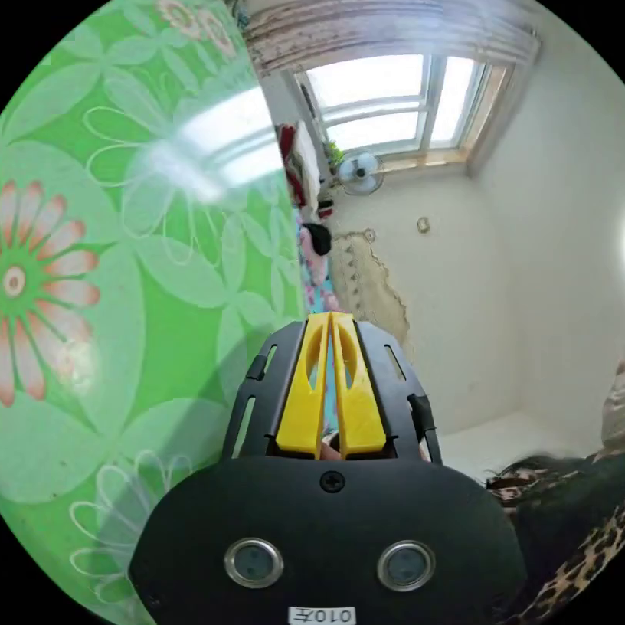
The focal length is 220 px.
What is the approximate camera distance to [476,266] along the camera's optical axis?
242.9 centimetres

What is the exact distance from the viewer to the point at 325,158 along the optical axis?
2.160 meters

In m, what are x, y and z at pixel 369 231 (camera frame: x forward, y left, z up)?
(2.731, -0.759, 1.086)

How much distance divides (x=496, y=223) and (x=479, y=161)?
3.259 ft

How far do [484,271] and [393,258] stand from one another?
4.450ft

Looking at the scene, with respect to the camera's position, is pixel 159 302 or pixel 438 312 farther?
pixel 438 312

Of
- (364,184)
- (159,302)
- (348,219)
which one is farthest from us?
(348,219)

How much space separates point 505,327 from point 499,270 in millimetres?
806

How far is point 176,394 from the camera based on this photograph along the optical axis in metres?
0.107

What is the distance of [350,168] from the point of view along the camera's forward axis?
6.361 feet

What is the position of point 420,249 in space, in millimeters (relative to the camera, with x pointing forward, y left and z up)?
(2613, -1435, 852)

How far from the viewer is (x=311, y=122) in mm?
1652

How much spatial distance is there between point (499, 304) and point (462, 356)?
0.922 m

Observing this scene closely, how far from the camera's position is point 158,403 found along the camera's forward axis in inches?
3.67

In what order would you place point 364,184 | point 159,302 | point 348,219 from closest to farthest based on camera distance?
1. point 159,302
2. point 364,184
3. point 348,219

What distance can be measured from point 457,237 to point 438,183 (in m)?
0.924

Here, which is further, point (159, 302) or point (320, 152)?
point (320, 152)

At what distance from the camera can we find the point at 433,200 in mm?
2610

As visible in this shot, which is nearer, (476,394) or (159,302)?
(159,302)

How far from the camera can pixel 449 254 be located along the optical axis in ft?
8.288

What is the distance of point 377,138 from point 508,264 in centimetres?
257.0

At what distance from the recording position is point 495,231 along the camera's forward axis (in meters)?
2.356

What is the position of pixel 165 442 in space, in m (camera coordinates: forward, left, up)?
(0.089, 0.081, -0.069)
